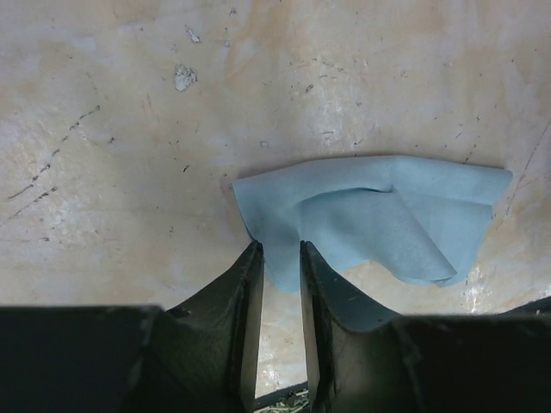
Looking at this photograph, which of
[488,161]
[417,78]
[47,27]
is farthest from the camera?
[488,161]

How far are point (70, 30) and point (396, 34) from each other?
12.0 centimetres

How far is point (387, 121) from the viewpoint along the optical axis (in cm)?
14.5

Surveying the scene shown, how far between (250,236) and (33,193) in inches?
3.35

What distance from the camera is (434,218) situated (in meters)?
0.16

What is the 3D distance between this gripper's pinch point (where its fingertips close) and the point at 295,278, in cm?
1.9

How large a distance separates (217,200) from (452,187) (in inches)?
4.28

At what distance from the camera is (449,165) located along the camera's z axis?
0.506 feet

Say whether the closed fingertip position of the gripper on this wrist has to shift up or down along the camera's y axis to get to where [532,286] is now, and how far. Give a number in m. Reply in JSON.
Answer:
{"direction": "down", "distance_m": 0.028}

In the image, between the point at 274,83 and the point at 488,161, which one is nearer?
the point at 274,83

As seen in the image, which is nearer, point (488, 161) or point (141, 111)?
point (141, 111)

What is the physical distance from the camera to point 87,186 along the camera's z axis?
12.9 centimetres

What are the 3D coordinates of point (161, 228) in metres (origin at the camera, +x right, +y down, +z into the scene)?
(-0.049, 0.009, 0.140)

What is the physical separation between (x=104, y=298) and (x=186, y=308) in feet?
0.29

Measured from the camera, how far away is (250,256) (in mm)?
123

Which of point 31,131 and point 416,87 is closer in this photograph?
point 31,131

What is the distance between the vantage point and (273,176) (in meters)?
0.14

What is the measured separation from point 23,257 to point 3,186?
0.097ft

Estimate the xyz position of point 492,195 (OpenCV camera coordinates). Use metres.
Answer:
(0.105, -0.006, 0.165)

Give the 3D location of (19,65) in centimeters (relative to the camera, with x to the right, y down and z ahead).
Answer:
(-8.7, -4.7, 11.2)

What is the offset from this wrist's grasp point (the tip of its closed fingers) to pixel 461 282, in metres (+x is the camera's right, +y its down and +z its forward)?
(0.100, 0.023, 0.036)

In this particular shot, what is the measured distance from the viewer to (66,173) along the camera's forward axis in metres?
0.13

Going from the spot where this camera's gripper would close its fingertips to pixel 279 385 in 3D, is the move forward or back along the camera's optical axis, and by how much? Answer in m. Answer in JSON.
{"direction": "forward", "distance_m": 0.033}

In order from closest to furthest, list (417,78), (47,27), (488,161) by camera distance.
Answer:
1. (47,27)
2. (417,78)
3. (488,161)

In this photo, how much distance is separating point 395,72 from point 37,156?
0.14 meters

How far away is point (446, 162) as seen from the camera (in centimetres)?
15.4

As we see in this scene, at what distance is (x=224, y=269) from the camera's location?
0.500ft
